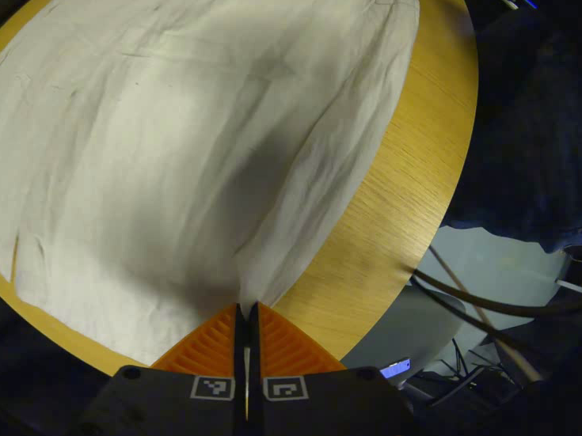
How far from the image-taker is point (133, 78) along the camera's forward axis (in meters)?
0.126

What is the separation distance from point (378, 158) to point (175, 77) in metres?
0.145

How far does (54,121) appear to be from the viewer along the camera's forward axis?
0.396 ft

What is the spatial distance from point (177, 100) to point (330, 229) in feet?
0.442

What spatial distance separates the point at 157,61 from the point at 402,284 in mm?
256

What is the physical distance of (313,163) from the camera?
0.491 ft

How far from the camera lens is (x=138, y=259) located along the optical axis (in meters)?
0.151

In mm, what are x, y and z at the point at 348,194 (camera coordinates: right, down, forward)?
(36, -17, 159)

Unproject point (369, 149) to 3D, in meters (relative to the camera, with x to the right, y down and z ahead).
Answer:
(0.051, -0.049, 0.154)

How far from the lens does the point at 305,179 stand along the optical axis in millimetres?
151

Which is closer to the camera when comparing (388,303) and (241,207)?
(241,207)

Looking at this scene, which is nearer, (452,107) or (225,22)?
(225,22)

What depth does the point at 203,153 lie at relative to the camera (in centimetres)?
14.3

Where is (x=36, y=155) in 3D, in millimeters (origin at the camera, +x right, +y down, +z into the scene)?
(-195, -57, 123)

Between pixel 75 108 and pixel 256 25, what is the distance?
14.7 centimetres

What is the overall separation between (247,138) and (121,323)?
188 millimetres

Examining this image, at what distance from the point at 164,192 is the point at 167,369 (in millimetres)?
114

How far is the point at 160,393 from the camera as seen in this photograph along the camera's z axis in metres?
0.056

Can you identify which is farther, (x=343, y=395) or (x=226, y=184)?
(x=226, y=184)

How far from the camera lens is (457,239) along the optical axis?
112.3 cm

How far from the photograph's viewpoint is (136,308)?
160mm
